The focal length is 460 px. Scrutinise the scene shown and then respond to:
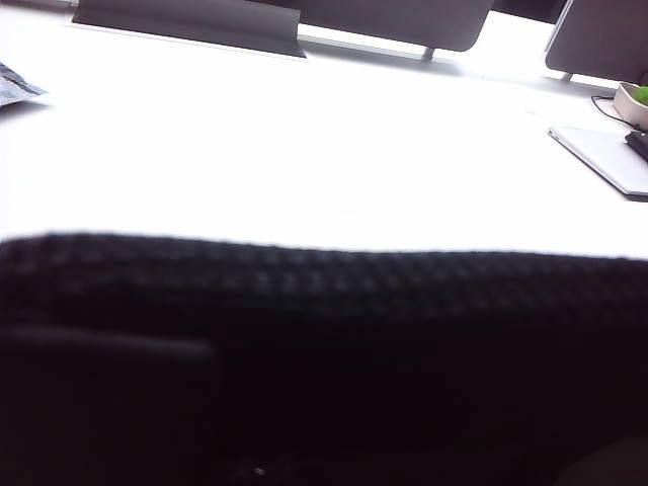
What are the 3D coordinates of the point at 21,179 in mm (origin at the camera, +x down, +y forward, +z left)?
(-58, 417, 281)

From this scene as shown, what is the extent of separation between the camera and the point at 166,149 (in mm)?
513

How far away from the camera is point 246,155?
1.778 ft

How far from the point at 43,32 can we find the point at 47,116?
286 mm

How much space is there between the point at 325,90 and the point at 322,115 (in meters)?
0.107

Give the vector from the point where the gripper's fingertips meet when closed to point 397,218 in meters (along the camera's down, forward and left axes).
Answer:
(-0.067, 0.409, -0.080)

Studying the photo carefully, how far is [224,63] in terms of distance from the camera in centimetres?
76.4

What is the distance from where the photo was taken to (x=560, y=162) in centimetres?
73.2

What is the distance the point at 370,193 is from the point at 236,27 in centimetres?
53.5

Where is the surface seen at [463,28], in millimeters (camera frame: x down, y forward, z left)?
(-465, 997, -282)

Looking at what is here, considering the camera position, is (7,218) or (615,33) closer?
(7,218)

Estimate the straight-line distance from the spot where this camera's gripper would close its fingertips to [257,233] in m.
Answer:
0.345

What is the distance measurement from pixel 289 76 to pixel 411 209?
1.286ft

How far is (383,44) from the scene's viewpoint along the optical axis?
1053 mm

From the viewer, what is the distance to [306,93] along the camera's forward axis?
73.8 centimetres

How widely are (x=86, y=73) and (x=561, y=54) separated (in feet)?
3.347

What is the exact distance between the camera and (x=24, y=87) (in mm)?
519

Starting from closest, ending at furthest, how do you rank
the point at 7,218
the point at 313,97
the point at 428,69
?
the point at 7,218
the point at 313,97
the point at 428,69

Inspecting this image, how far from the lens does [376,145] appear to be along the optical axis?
639 millimetres

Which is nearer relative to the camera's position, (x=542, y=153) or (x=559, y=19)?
(x=542, y=153)

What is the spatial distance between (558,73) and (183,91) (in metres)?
0.983

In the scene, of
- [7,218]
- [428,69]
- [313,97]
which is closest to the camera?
[7,218]

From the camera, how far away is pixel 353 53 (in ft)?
3.223

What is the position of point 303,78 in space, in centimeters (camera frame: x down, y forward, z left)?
(-28.4, 78.8, 5.0)

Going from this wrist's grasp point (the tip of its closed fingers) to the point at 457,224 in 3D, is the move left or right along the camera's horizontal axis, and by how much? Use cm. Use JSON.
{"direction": "right", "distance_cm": 15.0}
